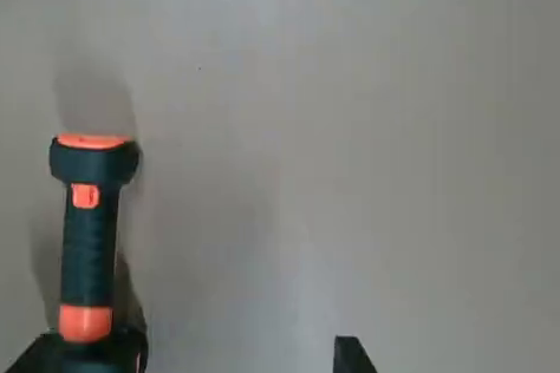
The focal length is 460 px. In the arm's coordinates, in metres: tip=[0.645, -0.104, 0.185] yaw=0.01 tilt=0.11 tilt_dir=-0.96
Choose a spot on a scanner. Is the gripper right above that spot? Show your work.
Scanner: pixel (89, 257)
Spot straight below the gripper: (203, 209)
Error right in the image: about -0.069 m
Error up in the image: about -0.012 m
Image right, in the arm's axes = (cos(yaw), sin(yaw)) = (cos(0.01), sin(0.01)) = (1.000, 0.010)
Image up, in the arm's axes = (-sin(yaw), cos(yaw)) = (-0.010, 1.000)
Move = error right * image right + error up * image up = -0.069 * (1.000, 0.010) + (-0.012) * (-0.010, 1.000) = (-0.069, -0.013) m
New position = tip + move = (0.645, -0.104) + (-0.069, -0.013) = (0.576, -0.117) m
Distance to move = sqrt((-0.069)^2 + (-0.013)^2) = 0.070 m
Lined up (within 0.02 m)? 0.070 >= 0.02, so no
